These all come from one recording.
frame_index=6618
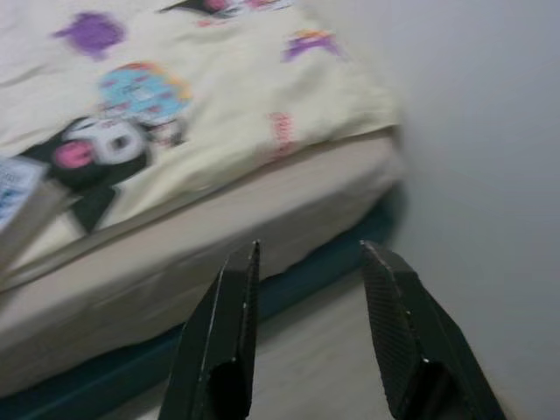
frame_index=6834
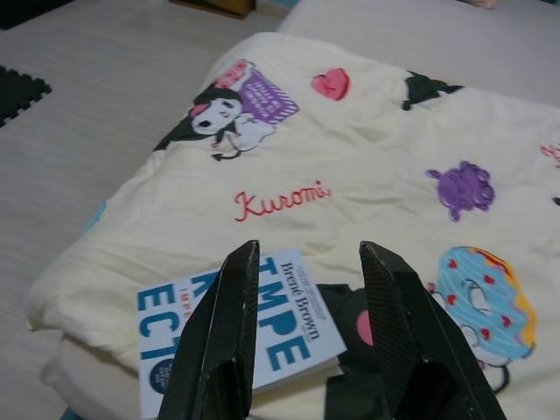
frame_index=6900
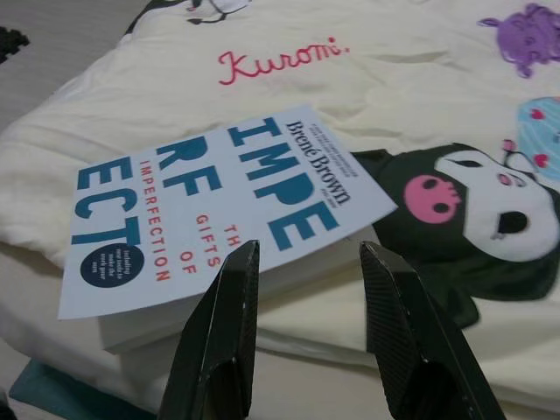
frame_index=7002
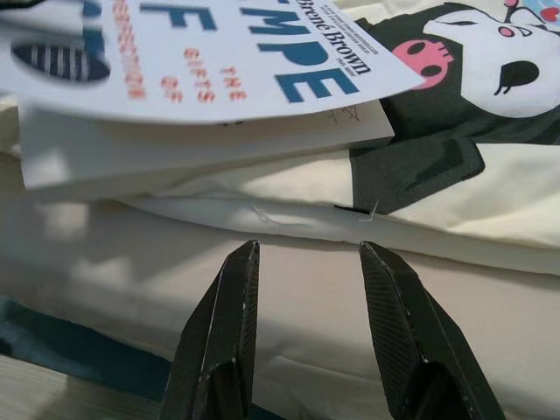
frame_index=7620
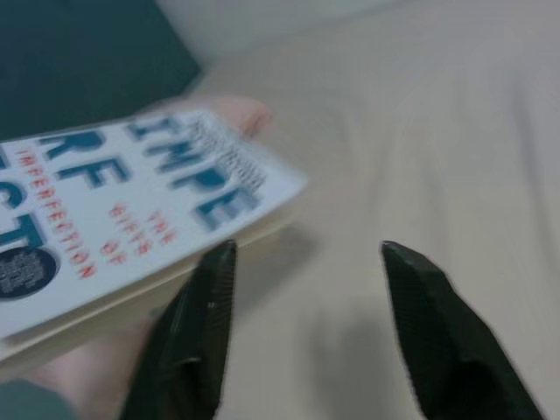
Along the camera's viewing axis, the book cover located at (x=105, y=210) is 0.24 m out.
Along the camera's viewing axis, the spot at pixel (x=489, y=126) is 0.44 m out.
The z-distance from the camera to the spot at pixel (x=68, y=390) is 0.43 m.
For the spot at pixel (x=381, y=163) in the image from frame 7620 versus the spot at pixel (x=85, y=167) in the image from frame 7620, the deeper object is the spot at pixel (x=381, y=163) in the image from frame 7620.
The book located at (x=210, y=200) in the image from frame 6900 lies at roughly 0.24 m from the camera.
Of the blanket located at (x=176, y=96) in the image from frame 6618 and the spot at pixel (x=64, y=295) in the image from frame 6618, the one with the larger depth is the blanket located at (x=176, y=96) in the image from frame 6618.
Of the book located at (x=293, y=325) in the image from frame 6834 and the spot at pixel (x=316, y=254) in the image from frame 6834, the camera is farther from the spot at pixel (x=316, y=254) in the image from frame 6834.
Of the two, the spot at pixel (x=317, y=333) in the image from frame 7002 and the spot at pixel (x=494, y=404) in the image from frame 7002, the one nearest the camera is the spot at pixel (x=494, y=404) in the image from frame 7002.
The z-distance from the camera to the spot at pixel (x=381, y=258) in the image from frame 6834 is 0.10 m.
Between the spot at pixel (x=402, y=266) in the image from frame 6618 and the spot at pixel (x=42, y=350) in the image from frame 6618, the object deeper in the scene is the spot at pixel (x=42, y=350) in the image from frame 6618.
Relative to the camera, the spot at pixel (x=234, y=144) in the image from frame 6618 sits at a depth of 0.55 m.
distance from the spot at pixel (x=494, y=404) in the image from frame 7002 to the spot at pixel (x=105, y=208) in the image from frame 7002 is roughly 0.20 m
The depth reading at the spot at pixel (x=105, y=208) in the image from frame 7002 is 0.21 m.
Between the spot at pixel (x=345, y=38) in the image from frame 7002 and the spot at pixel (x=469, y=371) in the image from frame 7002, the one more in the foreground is the spot at pixel (x=469, y=371) in the image from frame 7002.
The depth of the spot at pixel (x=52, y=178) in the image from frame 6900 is 0.28 m.
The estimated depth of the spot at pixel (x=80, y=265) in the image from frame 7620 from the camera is 0.20 m.
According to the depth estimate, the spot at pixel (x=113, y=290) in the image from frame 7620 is 0.19 m from the camera.
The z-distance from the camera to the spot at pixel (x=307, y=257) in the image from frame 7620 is 0.44 m.
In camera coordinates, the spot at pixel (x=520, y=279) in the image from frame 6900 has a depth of 0.24 m.
